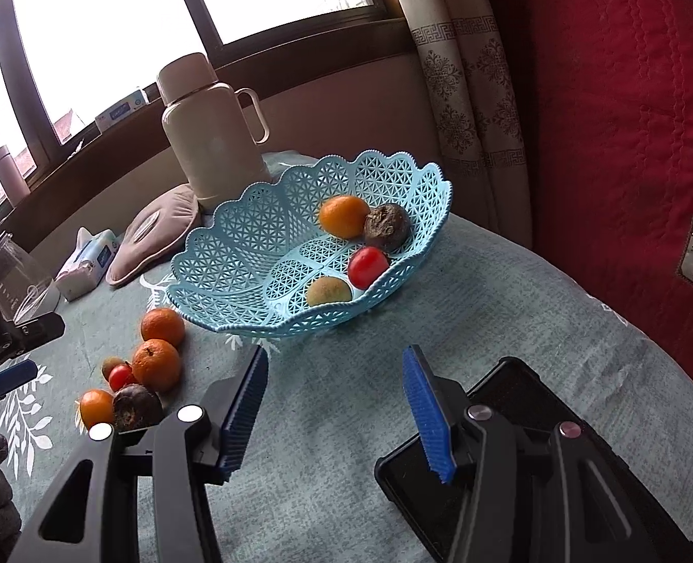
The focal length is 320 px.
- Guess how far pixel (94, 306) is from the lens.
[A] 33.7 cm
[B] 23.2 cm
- [A] 33.7 cm
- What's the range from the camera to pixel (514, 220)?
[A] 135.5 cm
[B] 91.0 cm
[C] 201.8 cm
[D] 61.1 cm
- [B] 91.0 cm
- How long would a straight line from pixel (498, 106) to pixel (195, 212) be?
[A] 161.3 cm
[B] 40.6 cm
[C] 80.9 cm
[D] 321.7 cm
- [C] 80.9 cm
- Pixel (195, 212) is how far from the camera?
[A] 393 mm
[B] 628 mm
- [A] 393 mm
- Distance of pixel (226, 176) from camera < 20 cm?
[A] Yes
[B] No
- [B] No
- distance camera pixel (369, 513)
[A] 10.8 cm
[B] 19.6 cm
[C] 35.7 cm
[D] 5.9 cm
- [A] 10.8 cm
